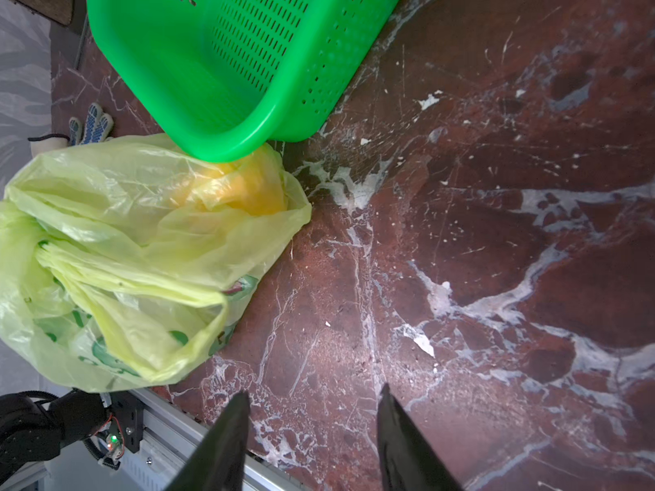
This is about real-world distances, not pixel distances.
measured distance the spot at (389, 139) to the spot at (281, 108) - 98 millimeters.
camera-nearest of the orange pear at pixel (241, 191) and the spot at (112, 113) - The orange pear at pixel (241, 191).
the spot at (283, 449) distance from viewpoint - 266 millimeters.
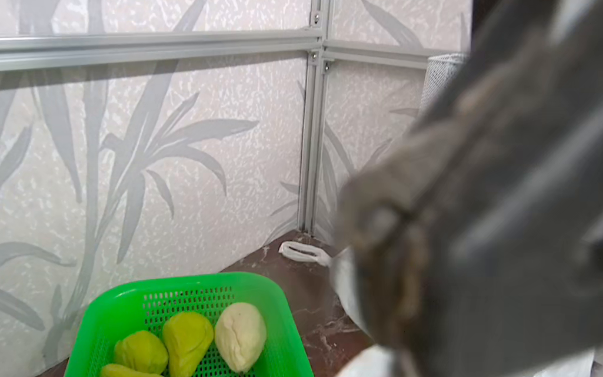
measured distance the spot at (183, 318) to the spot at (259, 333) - 107 millimeters.
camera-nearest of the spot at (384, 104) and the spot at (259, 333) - The spot at (259, 333).
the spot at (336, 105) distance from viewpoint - 884 millimeters.
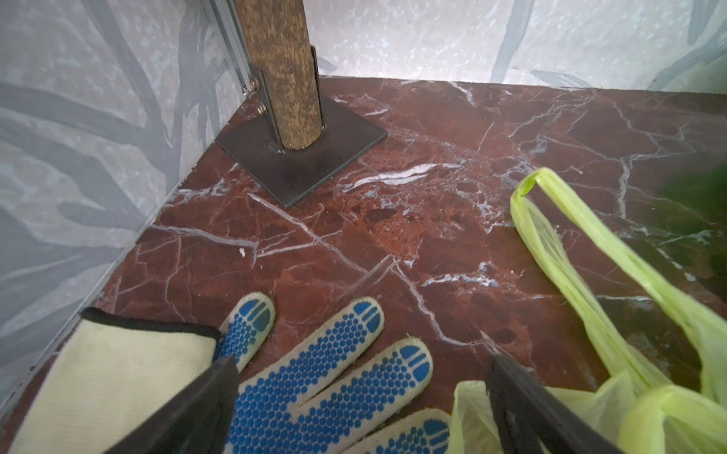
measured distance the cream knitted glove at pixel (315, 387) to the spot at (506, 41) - 435 millimeters.
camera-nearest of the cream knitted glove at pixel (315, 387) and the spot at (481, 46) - The cream knitted glove at pixel (315, 387).
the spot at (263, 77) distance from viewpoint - 219 millimeters.
